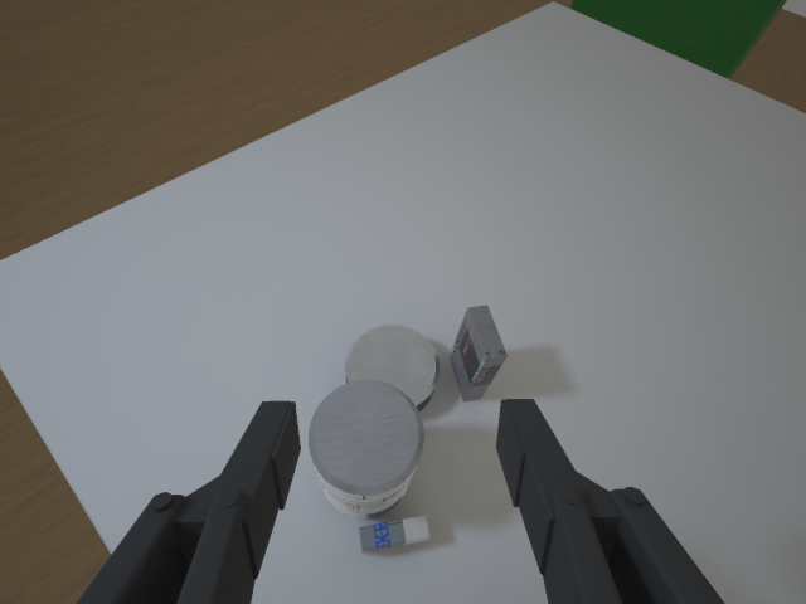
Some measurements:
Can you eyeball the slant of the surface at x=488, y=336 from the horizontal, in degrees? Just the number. 0
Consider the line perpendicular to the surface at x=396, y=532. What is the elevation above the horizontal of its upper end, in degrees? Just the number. 90
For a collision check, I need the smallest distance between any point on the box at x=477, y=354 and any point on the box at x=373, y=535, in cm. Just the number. 10.7
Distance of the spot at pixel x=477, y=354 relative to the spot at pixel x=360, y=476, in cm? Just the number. 13.8
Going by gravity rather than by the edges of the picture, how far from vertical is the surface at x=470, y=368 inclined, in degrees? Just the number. 0
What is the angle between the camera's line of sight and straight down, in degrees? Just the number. 34
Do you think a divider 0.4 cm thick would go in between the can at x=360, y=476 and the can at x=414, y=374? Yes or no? yes
